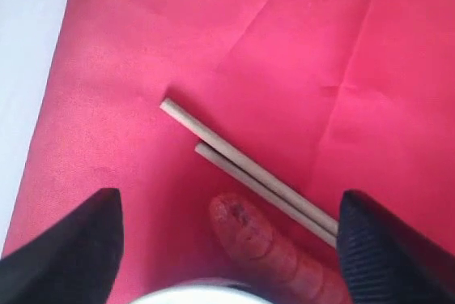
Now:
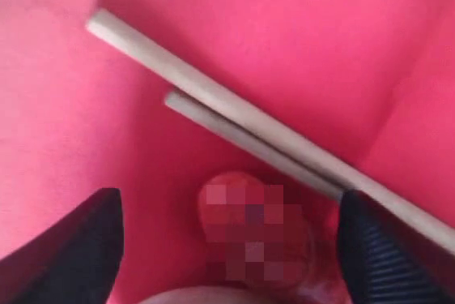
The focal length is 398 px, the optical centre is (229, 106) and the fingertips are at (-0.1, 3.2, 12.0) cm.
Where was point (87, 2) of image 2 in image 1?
[161, 94]
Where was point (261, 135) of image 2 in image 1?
[248, 171]
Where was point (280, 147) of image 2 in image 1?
[258, 179]
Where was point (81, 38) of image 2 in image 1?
[156, 112]
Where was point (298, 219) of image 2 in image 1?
[268, 220]
